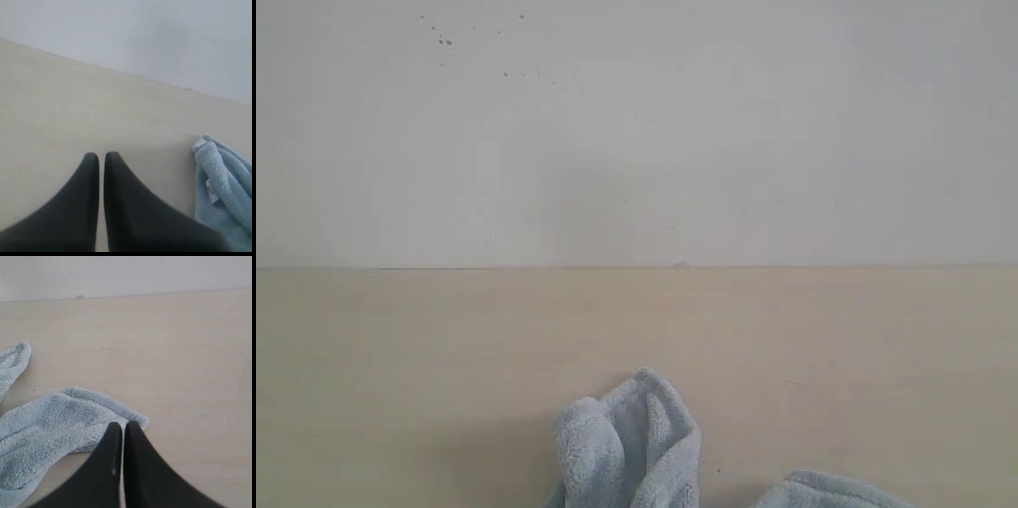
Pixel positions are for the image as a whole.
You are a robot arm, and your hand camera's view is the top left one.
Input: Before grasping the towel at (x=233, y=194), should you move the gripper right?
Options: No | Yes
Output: Yes
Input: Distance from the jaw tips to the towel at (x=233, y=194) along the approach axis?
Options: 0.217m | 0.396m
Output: 0.217m
